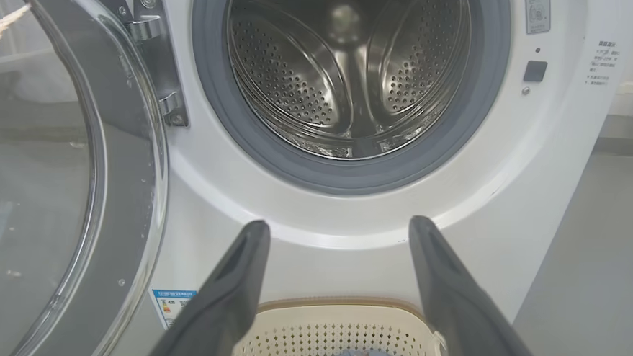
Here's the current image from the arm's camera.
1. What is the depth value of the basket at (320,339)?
Close to 538mm.
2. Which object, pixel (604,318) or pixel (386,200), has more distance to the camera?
Farther: pixel (604,318)
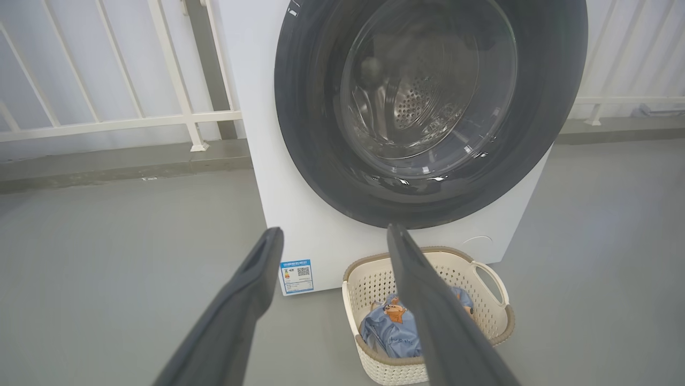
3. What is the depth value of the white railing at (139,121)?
Close to 1129mm.
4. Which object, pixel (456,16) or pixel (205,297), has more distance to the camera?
Farther: pixel (205,297)
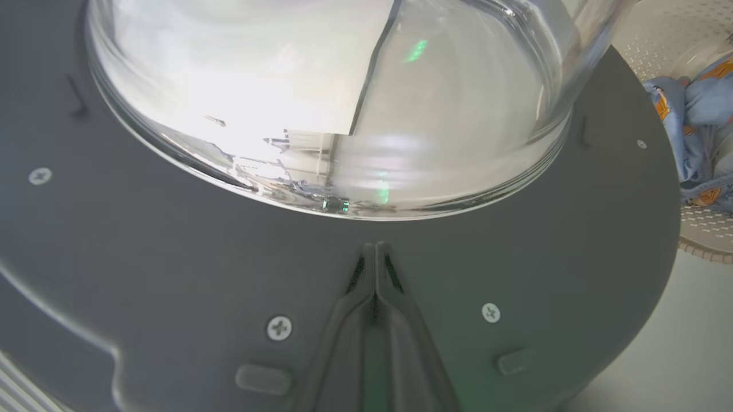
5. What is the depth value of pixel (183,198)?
Close to 101mm.
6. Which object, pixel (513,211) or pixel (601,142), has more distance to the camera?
Farther: pixel (601,142)
